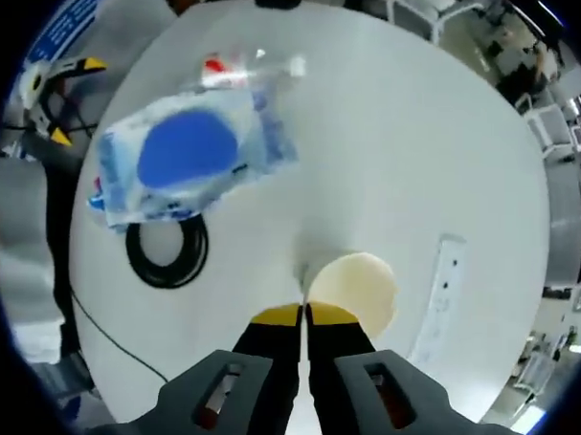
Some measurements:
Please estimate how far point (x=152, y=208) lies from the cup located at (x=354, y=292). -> 19.6 centimetres
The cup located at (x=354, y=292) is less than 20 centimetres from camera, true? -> yes
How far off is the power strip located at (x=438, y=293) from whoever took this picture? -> 19.7 centimetres
